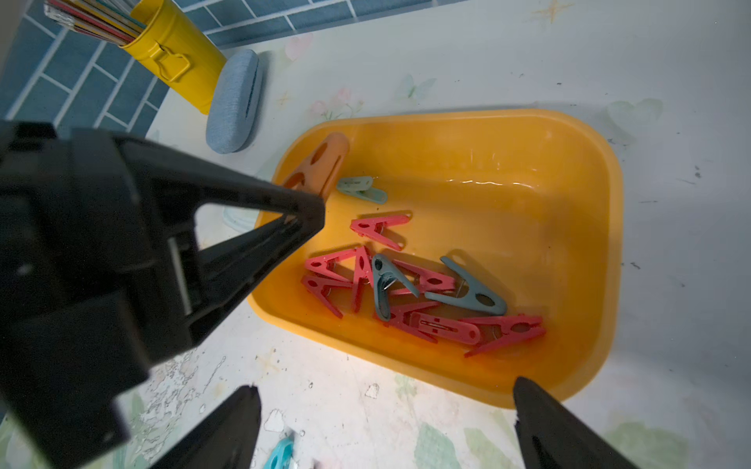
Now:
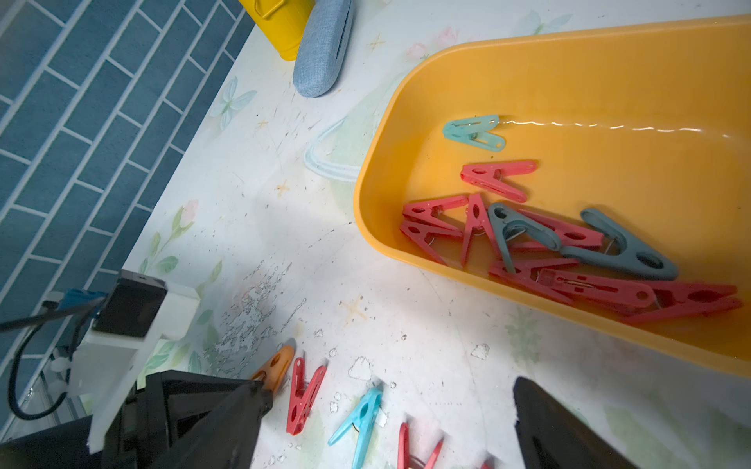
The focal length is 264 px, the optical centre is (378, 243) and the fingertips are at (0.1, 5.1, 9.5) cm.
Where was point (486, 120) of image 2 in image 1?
[363, 181]
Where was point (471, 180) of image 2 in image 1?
[359, 233]
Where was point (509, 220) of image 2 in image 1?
[383, 272]
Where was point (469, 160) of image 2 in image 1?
[359, 212]
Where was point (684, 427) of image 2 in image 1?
[518, 438]
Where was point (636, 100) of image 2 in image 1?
[479, 162]
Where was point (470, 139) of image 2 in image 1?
[359, 193]
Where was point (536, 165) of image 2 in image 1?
[410, 216]
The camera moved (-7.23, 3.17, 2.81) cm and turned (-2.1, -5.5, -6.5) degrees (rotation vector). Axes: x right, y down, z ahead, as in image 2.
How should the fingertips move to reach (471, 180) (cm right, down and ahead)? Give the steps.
Same point in image 1: (359, 233)
Lens distortion: small
Corrected for the turn = (359, 233) rotated by (2.1, 5.5, 6.5) degrees = (386, 223)
Shift in x = 386 - 471 = -85 px
Pixels from centre = 386 - 378 = 8 px
Depth = (focal length * move right - pixels from centre * move ahead) / shift = (264 * (-7.23) - 8 * 2.81) / (-85) = (-1908.72 - 22.48) / (-85) = -1931.2 / (-85) = 22.7 cm
Right of the camera: about 8.0 cm
Down from the camera: about -5.0 cm
From the fingertips = (right, down, depth) - fingertips = (8.0, -5.0, 22.7) - (0.1, 5.1, 9.5) = (7.9, -10.1, 13.2) cm
Would closing now pinch that exact spot? no
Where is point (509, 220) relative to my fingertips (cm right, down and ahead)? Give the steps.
Same point in image 1: (383, 272)
Lens distortion: small
Corrected for the turn = (383, 272) rotated by (2.1, 5.5, 6.5) degrees = (406, 264)
Shift in x = 406 - 509 = -103 px
Pixels from centre = 406 - 378 = 28 px
Depth = (focal length * move right - pixels from centre * move ahead) / shift = (264 * (-7.23) - 28 * 2.81) / (-103) = (-1908.72 - 78.68) / (-103) = -1987.4 / (-103) = 19.3 cm
Right of the camera: about 9.5 cm
Down from the camera: about -1.5 cm
From the fingertips = (right, down, depth) - fingertips = (9.5, -1.5, 19.3) - (0.1, 5.1, 9.5) = (9.4, -6.6, 9.8) cm
Would closing now pinch that exact spot? no
